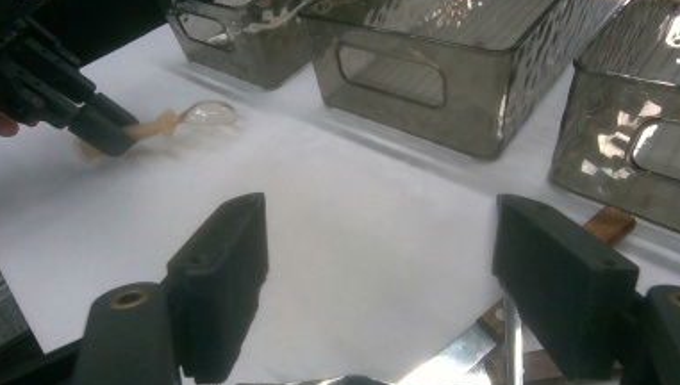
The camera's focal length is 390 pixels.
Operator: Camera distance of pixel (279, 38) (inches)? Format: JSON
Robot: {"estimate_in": 13.1}
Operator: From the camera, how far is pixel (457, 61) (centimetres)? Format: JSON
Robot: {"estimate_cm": 20.6}
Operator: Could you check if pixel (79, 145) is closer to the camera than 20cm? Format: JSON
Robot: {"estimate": false}
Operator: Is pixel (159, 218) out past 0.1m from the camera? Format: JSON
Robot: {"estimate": true}
